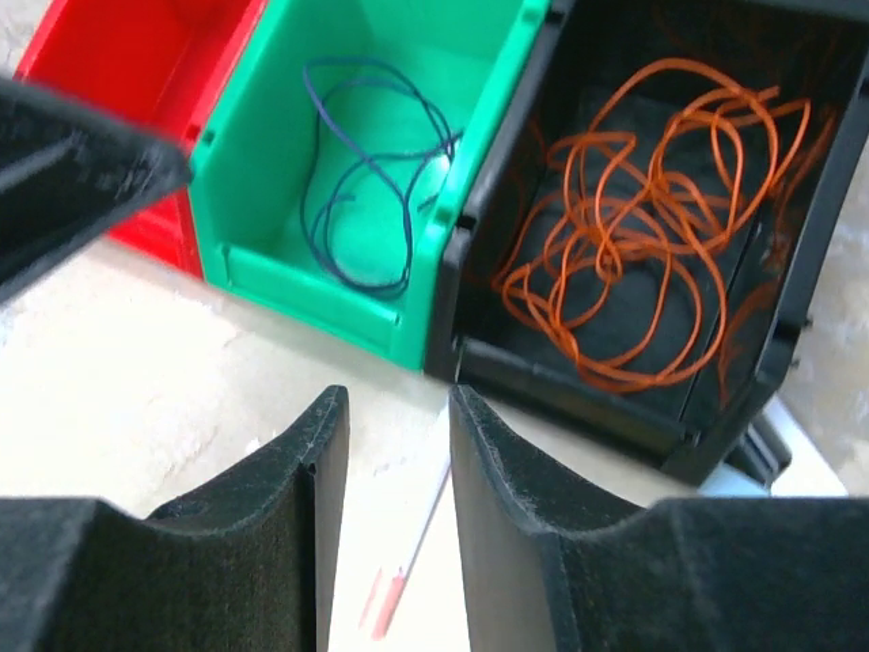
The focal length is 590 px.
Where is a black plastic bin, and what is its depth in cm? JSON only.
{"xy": [805, 46], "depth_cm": 22.0}
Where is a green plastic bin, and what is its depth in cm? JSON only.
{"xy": [454, 41], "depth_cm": 31.0}
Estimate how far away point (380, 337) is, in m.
0.262
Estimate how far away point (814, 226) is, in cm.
19.2
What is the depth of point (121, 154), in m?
0.158
